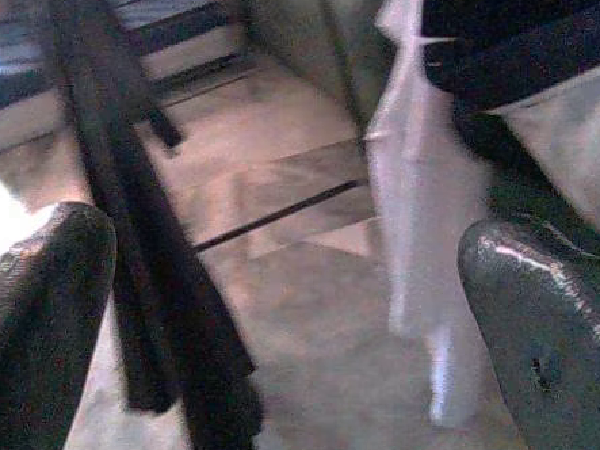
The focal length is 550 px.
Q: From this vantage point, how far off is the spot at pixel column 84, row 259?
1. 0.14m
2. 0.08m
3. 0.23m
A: 2
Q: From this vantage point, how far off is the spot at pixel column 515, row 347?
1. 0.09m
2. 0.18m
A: 1
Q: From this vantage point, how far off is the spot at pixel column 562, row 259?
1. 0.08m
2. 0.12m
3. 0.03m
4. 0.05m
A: 1
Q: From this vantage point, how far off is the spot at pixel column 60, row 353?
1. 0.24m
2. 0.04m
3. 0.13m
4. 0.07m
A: 4
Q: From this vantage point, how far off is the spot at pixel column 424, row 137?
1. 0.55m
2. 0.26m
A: 1
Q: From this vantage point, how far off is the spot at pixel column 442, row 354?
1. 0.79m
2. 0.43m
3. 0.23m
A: 1
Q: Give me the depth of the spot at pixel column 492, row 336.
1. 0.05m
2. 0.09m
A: 2
